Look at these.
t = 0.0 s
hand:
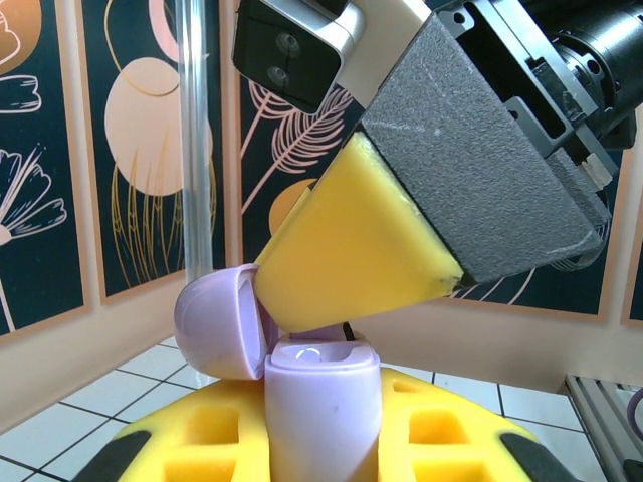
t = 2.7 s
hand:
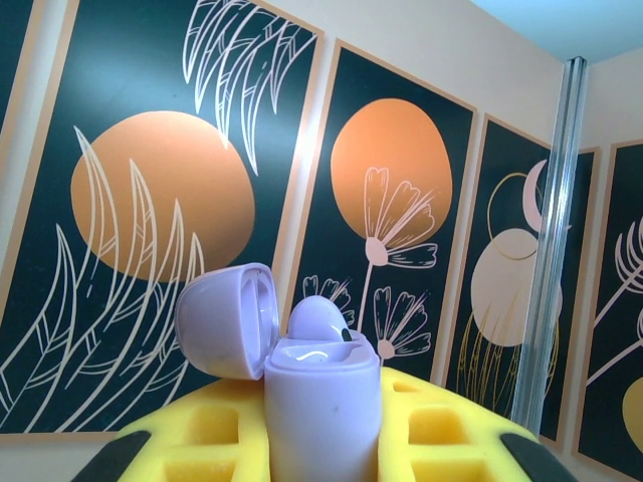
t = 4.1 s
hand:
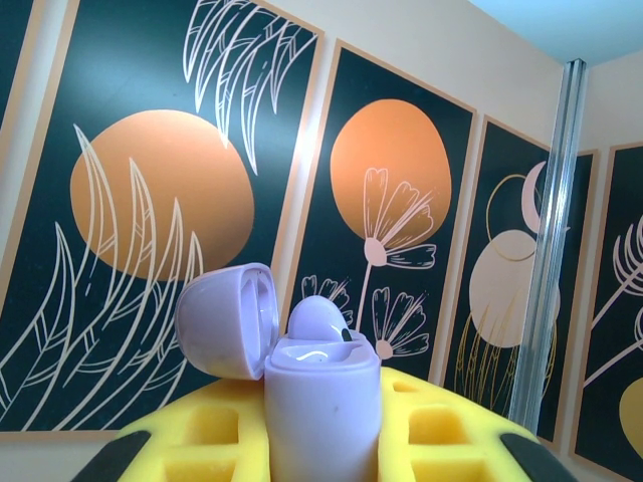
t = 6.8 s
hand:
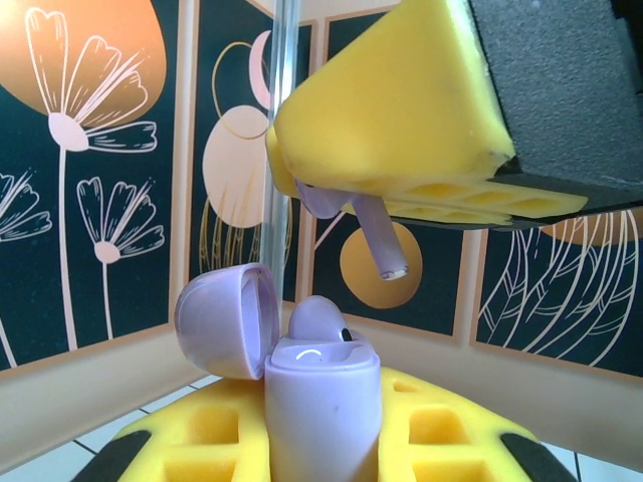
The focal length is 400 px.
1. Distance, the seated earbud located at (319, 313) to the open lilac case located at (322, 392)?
23 mm
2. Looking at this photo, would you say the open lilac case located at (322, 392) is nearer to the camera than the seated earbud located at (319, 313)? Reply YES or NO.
YES
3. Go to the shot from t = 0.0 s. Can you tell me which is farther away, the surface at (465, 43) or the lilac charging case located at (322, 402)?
the surface at (465, 43)
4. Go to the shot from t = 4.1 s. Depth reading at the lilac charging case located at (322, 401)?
60 mm
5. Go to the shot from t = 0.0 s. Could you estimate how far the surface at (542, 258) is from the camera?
73 mm
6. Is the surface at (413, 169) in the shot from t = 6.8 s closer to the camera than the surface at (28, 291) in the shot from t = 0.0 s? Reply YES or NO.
YES
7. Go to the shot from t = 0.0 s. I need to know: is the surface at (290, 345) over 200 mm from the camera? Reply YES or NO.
NO
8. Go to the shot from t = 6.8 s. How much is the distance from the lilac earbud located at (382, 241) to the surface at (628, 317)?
714 mm
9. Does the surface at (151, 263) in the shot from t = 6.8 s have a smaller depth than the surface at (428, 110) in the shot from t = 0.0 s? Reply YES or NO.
NO
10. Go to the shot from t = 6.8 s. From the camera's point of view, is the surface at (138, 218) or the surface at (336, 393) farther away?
the surface at (138, 218)
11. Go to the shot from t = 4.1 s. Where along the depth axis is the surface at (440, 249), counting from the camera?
748 mm
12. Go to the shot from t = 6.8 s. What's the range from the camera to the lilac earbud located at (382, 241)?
77 mm
